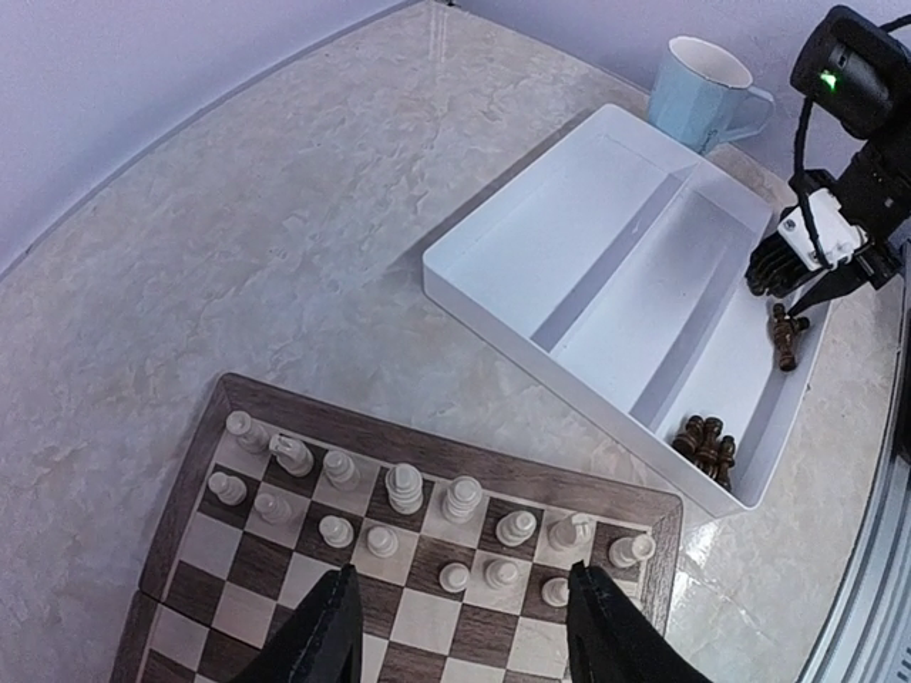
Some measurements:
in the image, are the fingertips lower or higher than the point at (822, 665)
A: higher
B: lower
A
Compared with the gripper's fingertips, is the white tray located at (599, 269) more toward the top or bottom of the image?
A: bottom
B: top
B
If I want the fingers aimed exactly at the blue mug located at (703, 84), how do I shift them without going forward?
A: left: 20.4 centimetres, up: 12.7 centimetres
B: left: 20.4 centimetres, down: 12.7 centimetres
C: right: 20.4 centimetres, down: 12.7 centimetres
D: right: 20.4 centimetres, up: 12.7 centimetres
D
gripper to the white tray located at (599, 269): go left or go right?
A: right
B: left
A
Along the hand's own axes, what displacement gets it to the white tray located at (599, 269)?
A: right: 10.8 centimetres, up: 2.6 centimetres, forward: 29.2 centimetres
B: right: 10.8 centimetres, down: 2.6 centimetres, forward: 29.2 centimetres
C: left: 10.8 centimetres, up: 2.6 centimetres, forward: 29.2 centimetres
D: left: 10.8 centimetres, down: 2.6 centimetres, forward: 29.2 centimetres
B
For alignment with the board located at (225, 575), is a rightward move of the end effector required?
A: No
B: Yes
A
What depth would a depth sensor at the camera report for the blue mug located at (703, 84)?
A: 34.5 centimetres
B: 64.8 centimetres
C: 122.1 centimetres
A
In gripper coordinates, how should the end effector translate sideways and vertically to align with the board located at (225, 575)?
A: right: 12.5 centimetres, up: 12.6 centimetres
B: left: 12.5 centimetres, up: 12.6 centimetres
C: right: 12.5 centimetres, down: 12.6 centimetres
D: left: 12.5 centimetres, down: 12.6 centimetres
D
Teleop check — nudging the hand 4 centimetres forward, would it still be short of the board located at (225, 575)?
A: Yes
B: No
A
